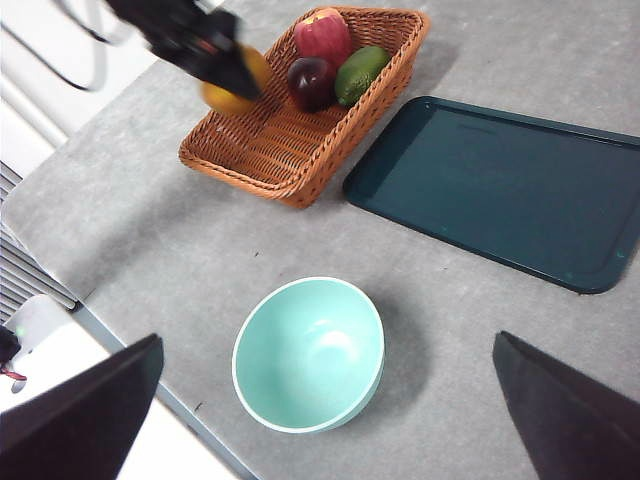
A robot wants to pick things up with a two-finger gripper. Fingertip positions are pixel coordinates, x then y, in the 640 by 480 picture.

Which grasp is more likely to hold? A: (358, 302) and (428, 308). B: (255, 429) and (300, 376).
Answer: B

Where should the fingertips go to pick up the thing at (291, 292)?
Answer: [[252, 429], [310, 368]]

